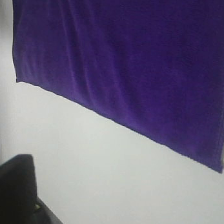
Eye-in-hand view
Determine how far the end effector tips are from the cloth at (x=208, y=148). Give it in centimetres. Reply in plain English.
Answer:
Close to 10.5 centimetres.
